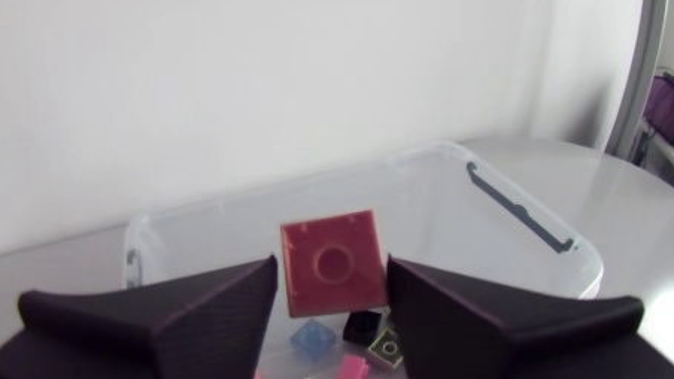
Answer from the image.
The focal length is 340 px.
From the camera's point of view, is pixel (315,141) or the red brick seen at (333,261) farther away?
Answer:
Pixel (315,141), by depth.
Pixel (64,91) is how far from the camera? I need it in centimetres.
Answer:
Its depth is about 32.2 cm.
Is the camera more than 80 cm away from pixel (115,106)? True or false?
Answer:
False.
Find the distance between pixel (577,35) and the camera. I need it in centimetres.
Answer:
Estimated at 71.7 cm.
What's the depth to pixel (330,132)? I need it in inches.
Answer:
Pixel (330,132) sits about 21.5 in away.
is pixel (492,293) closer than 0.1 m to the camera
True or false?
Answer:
True.
